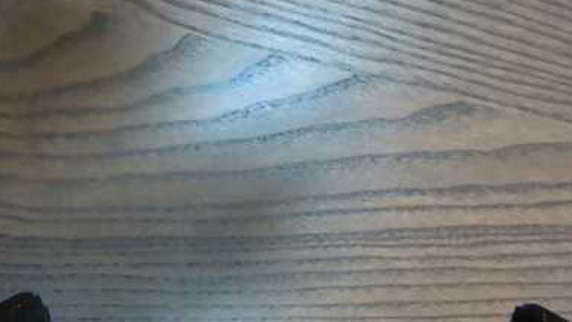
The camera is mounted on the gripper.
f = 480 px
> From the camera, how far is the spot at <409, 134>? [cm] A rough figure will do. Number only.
20
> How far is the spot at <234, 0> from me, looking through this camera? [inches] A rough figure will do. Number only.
7
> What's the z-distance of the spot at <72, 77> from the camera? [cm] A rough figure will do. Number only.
16
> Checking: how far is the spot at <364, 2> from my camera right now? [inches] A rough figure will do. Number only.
7
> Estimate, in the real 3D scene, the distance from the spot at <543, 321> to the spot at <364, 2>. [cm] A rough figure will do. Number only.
13
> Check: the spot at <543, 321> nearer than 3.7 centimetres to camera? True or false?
False.
